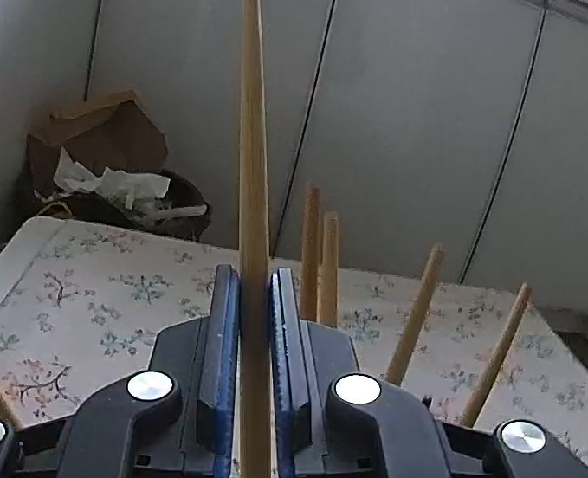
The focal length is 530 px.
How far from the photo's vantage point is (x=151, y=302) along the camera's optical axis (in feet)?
1.485

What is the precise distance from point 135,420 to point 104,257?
0.439 meters

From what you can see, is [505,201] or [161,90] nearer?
[161,90]

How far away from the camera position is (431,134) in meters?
0.945

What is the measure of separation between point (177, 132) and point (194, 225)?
0.280 meters

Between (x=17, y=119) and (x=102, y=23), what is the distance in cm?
30.6

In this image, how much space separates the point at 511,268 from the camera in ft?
3.564

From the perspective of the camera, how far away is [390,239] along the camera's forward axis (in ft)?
3.376

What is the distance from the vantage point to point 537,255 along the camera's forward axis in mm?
1080

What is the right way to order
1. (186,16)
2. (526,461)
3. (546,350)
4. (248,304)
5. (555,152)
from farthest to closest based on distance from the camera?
1. (555,152)
2. (186,16)
3. (546,350)
4. (248,304)
5. (526,461)

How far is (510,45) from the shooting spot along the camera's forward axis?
2.899 feet

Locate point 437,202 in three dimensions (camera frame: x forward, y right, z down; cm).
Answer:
(100.4, 27.7, -6.6)

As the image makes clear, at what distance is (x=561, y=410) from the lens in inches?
17.13

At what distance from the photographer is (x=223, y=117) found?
907mm

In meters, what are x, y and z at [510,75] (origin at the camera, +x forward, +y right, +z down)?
(0.908, 0.410, -0.291)

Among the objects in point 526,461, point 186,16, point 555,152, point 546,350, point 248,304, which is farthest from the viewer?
point 555,152

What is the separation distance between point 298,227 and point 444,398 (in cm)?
61.1

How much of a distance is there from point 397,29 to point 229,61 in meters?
0.298

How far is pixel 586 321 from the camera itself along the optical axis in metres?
1.176

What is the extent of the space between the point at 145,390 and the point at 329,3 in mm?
867

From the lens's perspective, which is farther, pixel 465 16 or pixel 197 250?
pixel 465 16

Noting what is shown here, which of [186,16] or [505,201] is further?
[505,201]

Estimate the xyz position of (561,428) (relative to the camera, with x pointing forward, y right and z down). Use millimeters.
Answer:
(411, 236, 175)
